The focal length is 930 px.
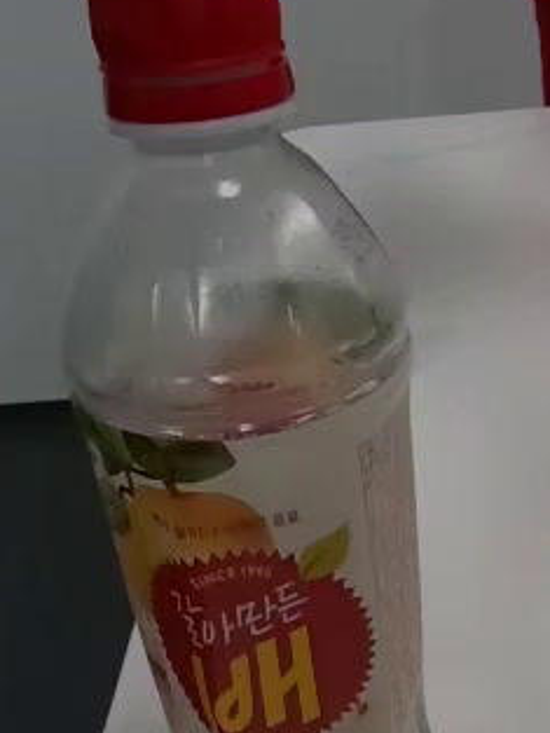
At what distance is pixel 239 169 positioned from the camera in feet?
0.509

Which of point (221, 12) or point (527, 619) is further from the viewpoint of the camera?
point (527, 619)

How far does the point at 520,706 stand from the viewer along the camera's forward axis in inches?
10.36

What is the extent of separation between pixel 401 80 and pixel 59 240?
0.687m

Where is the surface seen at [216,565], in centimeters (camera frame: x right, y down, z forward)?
(-1.1, 3.6, 16.5)

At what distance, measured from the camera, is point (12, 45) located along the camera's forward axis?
1.606 m

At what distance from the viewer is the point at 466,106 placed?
61.51 inches

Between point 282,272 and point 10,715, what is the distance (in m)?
1.290

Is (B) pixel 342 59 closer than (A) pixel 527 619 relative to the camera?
No

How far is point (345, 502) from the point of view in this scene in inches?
6.49

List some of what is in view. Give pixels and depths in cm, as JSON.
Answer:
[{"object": "plastic bottle", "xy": [251, 446], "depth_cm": 15.4}]

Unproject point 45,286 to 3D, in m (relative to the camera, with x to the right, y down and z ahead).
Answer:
(-0.440, -0.148, 1.850)

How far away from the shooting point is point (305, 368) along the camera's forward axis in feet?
0.504

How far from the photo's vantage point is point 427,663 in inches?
11.08

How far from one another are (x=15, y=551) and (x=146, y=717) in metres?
1.429

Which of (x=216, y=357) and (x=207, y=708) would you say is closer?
(x=216, y=357)

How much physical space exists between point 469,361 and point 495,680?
22.1cm

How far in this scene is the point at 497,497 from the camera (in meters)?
0.361
